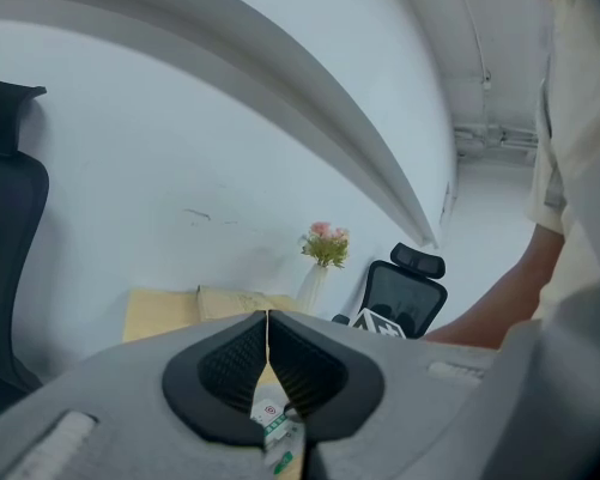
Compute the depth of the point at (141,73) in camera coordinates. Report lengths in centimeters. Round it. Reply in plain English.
Close to 23 cm.
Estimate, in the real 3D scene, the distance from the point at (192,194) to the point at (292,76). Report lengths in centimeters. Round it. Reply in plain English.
They're about 49 cm apart.
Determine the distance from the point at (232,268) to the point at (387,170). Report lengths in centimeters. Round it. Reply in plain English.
I get 93 cm.
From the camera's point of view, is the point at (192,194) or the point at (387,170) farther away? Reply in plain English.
The point at (387,170) is the farther one.
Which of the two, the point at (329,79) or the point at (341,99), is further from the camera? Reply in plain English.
The point at (341,99) lies farther out.
